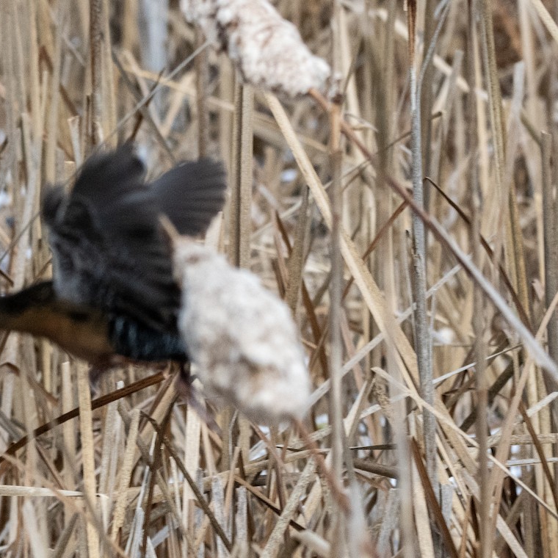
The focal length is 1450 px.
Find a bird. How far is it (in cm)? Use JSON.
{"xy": [107, 263], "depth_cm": 97.2}
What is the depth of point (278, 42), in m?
0.873
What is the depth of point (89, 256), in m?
0.979
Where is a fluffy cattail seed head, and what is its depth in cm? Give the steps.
Position in the image: (240, 336)
Opposite edges: (178, 238), (291, 417)
Size in pixels = sqrt((291 - 178)**2 + (417 - 238)**2) = 212 px
Physical size ~ 12.3 cm
Depth = focal length * physical size / size in pixels = 1450 * 12.3 / 212 = 84.1 cm
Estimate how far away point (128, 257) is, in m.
0.957
